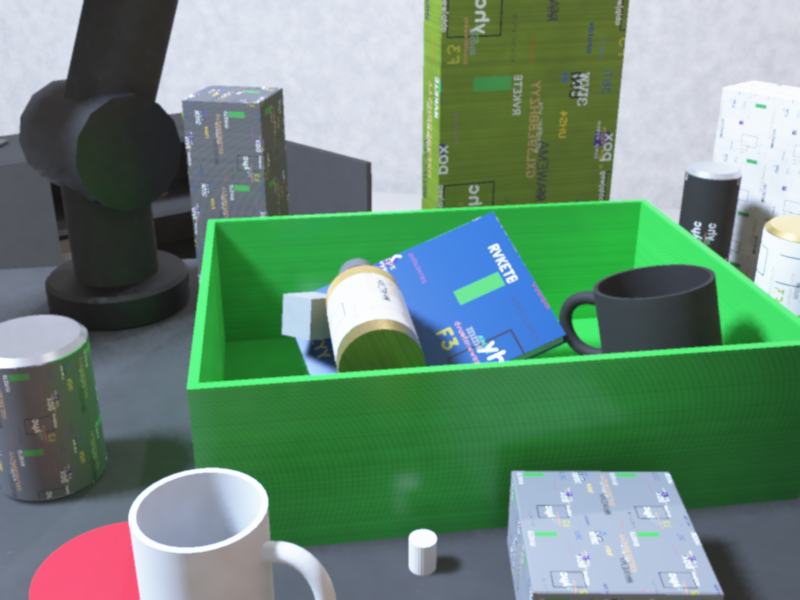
[request] Which one is closer up, the cap at 422,552 or the point at 640,197?
[reply] The cap at 422,552.
[request] Distance of the block at 305,316 from the lens in m?
[reply] 0.675 m.
[request] Pick the nearer of the point at 470,150 and the point at 330,300.
[reply] The point at 330,300.
[request] I need the actual distance from the point at 470,150 to the point at 330,300, not the on-screen one. Give it in m.
[reply] 0.323 m.
